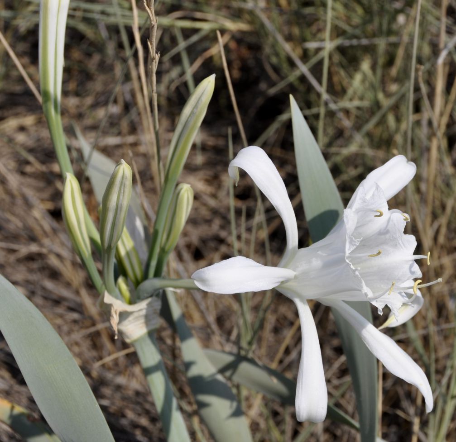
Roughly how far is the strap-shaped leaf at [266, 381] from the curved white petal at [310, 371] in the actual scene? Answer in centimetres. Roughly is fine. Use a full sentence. The strap-shaped leaf at [266, 381] and the curved white petal at [310, 371] sit about 7 centimetres from each other.
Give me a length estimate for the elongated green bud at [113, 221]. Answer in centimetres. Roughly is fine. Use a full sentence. The physical length of the elongated green bud at [113, 221] comes to roughly 4 centimetres.
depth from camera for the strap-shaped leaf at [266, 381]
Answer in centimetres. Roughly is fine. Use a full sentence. From the lens, the strap-shaped leaf at [266, 381] is about 31 centimetres away.
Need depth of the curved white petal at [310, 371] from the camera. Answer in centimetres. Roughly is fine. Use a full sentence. In this image, the depth of the curved white petal at [310, 371] is roughly 25 centimetres.
